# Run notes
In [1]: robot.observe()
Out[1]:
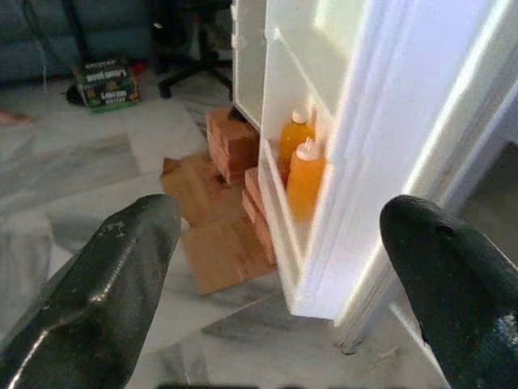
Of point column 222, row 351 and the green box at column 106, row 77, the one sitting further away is the green box at column 106, row 77.
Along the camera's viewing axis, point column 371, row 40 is 0.23 meters out.
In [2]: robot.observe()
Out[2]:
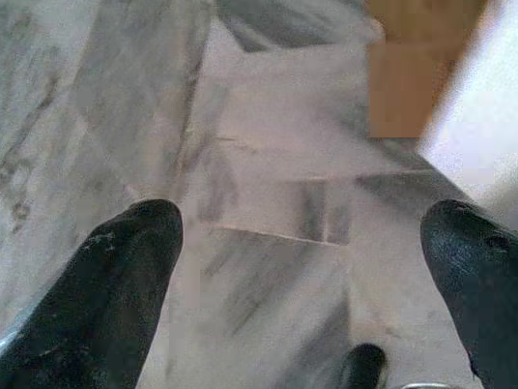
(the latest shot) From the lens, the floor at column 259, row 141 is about 0.80 meters away.
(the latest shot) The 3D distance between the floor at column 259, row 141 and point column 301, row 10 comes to 0.34 meters.
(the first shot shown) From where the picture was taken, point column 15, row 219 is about 1.02 meters away.
